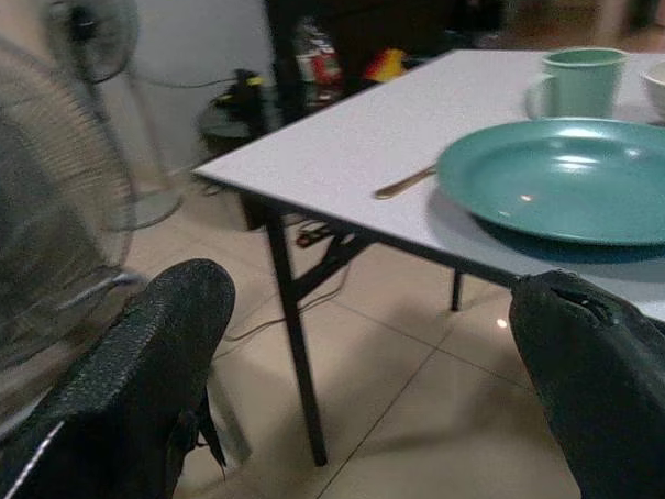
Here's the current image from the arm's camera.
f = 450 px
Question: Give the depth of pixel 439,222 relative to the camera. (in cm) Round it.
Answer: Approx. 39 cm

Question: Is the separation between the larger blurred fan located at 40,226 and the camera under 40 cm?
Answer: No

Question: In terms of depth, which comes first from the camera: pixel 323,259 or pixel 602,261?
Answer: Pixel 602,261

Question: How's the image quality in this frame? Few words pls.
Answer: Grainy and a bit blurry.

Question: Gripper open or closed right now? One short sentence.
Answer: The gripper is open, with its two black fingers well apart.

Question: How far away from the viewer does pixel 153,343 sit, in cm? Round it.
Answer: Approx. 7 cm

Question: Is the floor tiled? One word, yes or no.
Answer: Yes

